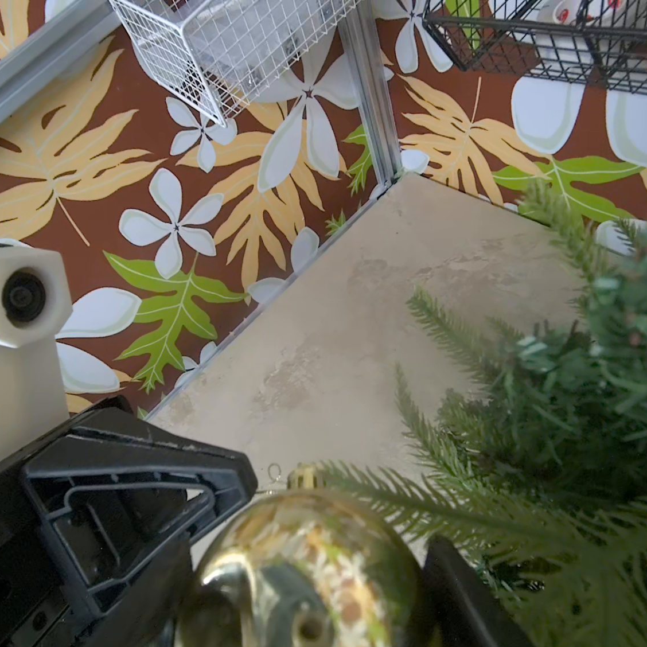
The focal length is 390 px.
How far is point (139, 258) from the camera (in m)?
0.548
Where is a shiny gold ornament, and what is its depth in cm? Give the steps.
Position in the image: (303, 603)
Edge pixels: (191, 588), (423, 588)
Size in the image = 423 - 191 = 232 px
Real size ~ 4.4 cm
Distance = focal length * real size / size in the image = 390 * 4.4 / 232 = 7.4 cm
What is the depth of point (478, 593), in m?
0.067
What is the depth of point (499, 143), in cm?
52.2
